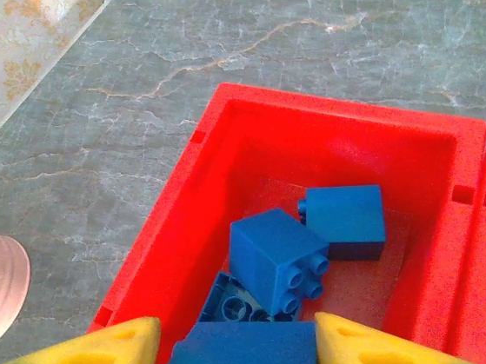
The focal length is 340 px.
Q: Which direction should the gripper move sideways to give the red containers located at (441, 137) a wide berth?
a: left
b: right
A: a
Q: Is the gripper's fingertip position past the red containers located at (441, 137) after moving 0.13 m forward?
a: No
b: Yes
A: b
